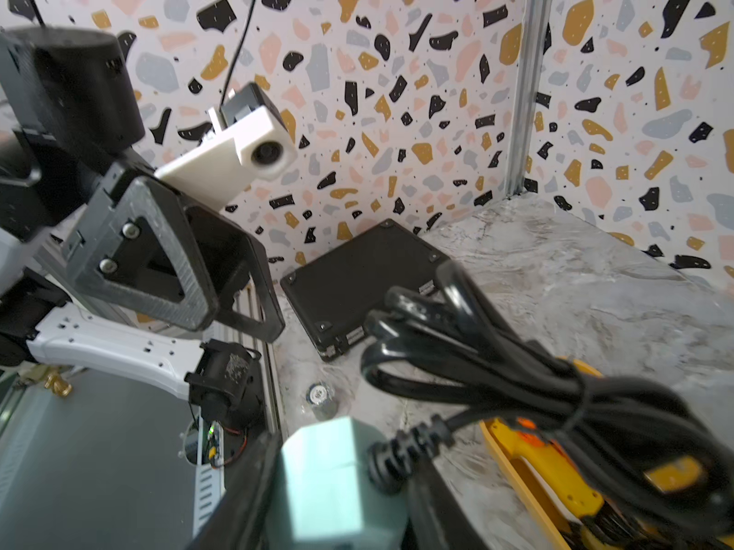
How far into the scene is pixel (571,151), counting from the camera (inches)? Roughly is fine.
27in
How far into the scene is pixel (70,52), counting from the camera (inches)? Roughly is fine.
6in
How far into the scene is pixel (553,339), counting from the camera (inches)? Roughly is fine.
20in
How far into the scene is pixel (702,438), counting from the camera (inches)? Roughly is fine.
3in
How far into the scene is pixel (363,428), counting from the camera (inches)? Roughly is fine.
3in
How far into the scene is pixel (550,180), counting from the camera (inches)? Roughly is fine.
30in
